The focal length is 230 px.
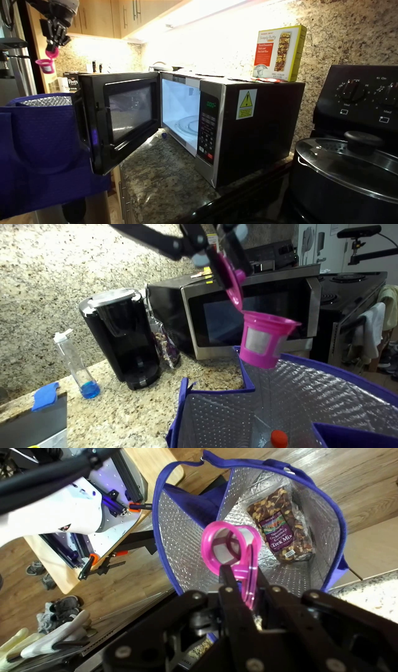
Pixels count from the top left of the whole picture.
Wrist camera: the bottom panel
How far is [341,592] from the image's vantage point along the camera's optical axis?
0.465 meters

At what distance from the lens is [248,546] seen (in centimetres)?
16.2

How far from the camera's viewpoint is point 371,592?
44.2 centimetres

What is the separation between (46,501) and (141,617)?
0.633 meters

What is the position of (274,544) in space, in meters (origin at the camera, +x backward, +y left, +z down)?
(-0.635, -0.207, -0.044)

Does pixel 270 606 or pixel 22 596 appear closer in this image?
pixel 270 606

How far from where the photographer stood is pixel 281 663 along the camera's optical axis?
0.263 ft

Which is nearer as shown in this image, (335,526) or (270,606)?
(270,606)

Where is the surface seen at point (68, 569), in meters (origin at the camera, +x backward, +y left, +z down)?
(-0.864, 0.498, 0.032)

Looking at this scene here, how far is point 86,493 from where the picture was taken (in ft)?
2.294

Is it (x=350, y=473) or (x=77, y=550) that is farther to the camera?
(x=350, y=473)

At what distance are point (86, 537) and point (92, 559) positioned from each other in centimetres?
8.0

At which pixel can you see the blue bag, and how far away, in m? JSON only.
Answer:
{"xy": [339, 521], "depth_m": 0.303}

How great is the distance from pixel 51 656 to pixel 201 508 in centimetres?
79.3

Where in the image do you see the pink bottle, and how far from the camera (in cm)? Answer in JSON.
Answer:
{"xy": [206, 549], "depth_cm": 17.2}

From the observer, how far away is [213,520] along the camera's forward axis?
437 mm

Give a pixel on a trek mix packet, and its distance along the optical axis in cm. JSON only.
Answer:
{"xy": [280, 534], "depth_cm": 62.0}

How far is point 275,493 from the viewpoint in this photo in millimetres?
587

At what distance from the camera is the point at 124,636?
0.301 feet

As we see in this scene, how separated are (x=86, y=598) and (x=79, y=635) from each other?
1.051 meters
